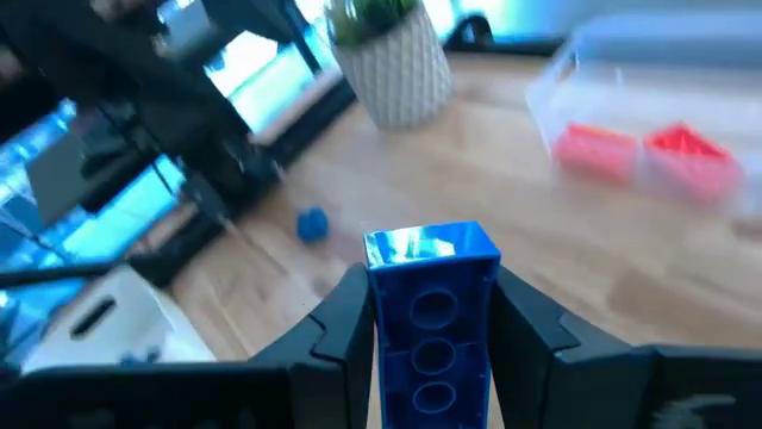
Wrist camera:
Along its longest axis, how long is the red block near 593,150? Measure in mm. 79
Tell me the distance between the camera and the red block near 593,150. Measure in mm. 367
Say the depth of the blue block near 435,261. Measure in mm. 87
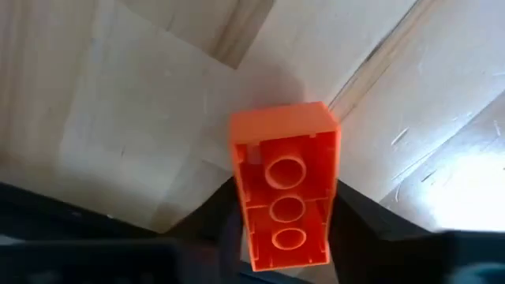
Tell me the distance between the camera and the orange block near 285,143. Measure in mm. 76
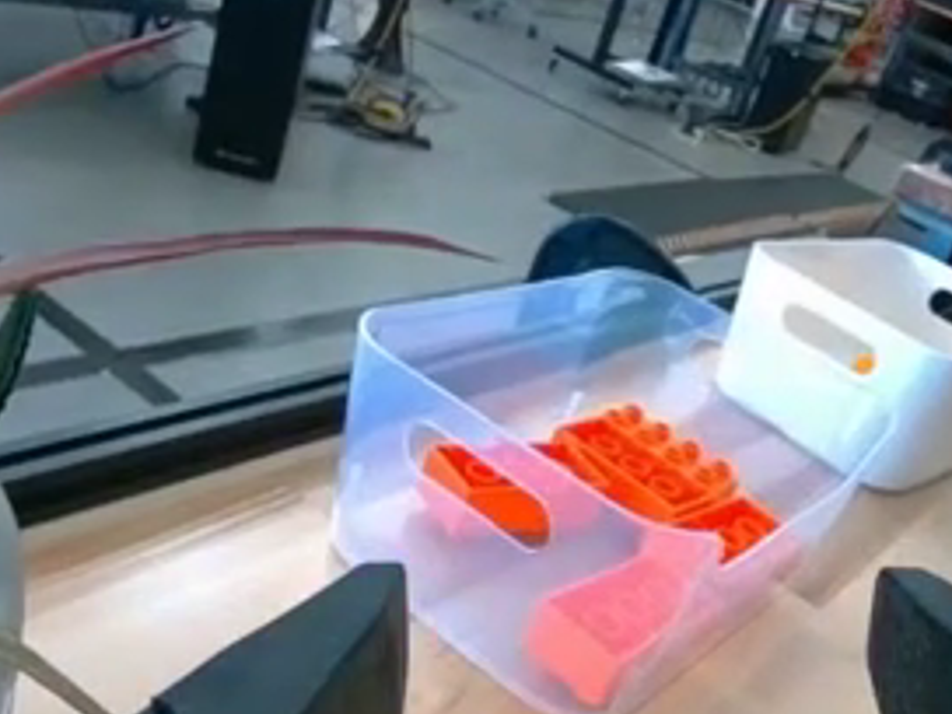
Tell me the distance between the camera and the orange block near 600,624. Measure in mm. 330
